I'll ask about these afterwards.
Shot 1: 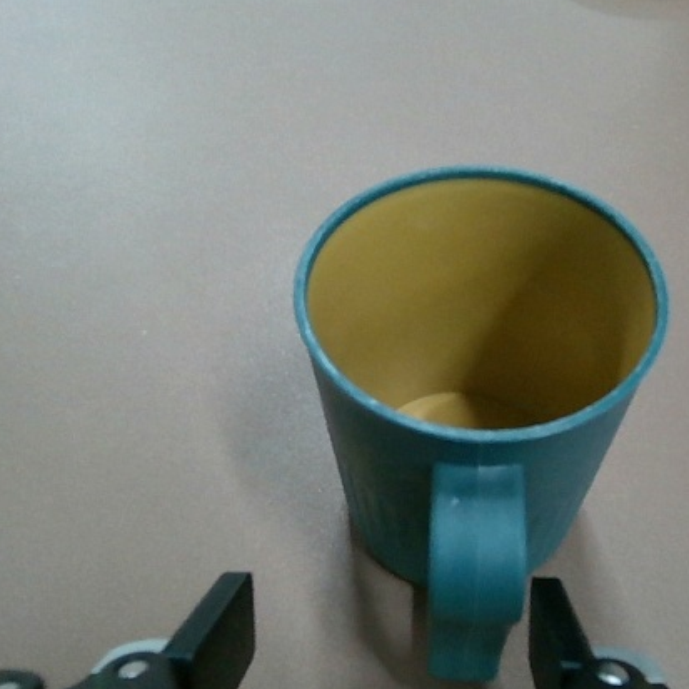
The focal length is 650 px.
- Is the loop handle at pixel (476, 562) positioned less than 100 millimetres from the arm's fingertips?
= yes
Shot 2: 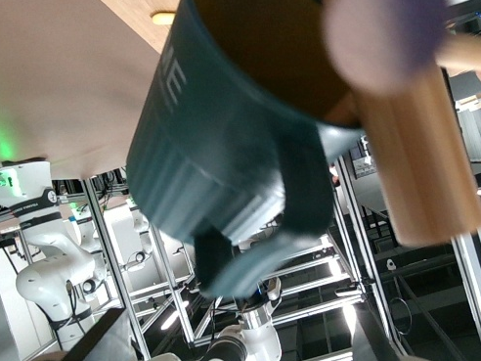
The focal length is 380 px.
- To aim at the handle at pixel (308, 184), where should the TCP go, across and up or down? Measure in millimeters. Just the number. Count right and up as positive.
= 23, 67
